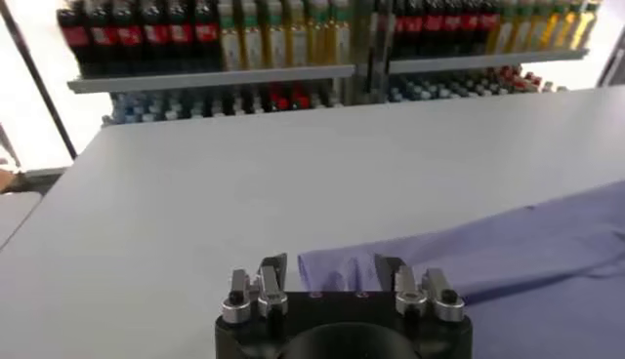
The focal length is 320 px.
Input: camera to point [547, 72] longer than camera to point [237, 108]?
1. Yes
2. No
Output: 1
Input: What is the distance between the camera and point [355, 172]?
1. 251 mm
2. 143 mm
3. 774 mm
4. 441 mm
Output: 4
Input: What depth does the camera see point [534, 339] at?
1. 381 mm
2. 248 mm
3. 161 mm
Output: 2
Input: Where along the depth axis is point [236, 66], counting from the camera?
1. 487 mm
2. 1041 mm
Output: 2
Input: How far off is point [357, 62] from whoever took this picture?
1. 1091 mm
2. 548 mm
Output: 1
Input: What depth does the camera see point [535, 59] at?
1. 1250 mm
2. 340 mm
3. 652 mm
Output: 1
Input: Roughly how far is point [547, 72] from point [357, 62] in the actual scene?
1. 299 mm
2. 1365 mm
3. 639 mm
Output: 2
